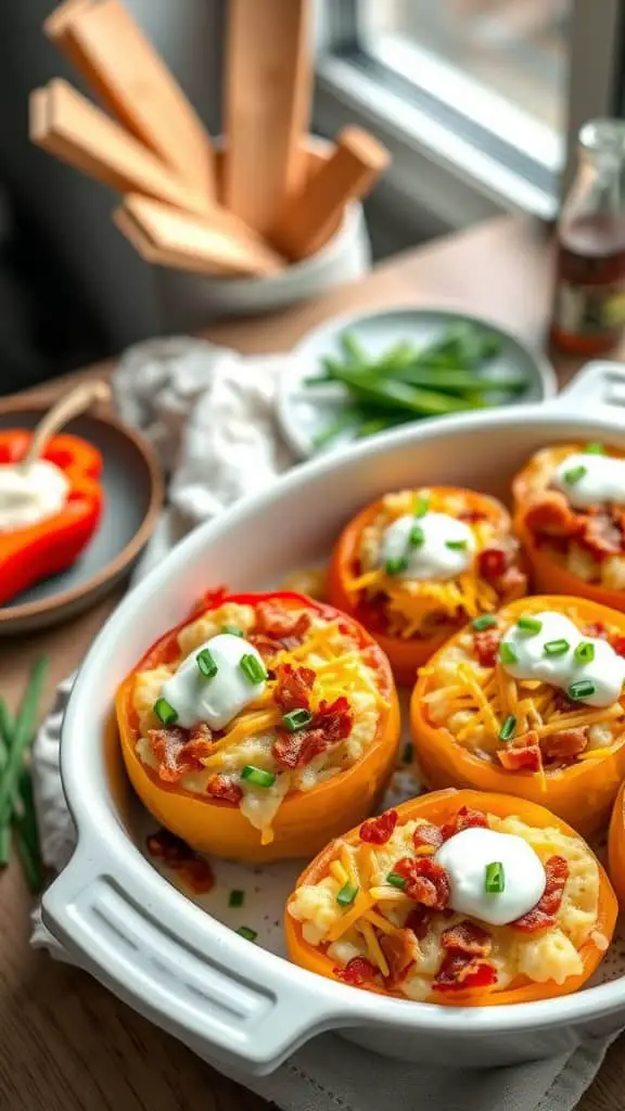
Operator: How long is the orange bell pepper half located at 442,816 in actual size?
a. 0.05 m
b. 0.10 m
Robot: b
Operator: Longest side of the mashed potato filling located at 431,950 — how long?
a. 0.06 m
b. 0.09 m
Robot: b
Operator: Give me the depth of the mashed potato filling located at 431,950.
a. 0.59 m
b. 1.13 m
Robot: a
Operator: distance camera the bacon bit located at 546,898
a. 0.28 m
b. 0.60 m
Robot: b
